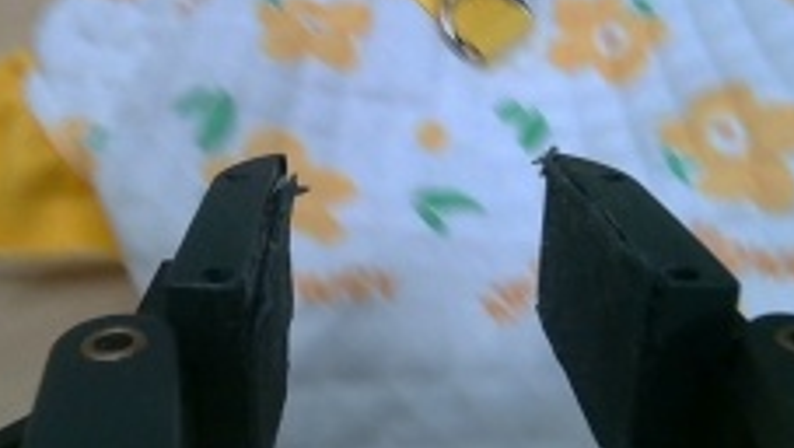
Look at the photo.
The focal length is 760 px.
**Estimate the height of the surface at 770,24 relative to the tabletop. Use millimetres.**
about 18 mm

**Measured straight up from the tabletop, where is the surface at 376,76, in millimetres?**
about 16 mm

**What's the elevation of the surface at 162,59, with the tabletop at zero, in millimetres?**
about 21 mm

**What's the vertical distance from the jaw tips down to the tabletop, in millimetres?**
about 47 mm

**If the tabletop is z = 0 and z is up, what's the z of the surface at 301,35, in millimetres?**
about 20 mm

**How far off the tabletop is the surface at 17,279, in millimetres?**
about 0 mm

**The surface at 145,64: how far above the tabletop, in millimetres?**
about 19 mm

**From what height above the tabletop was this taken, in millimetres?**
about 146 mm

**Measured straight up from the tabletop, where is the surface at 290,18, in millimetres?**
about 20 mm

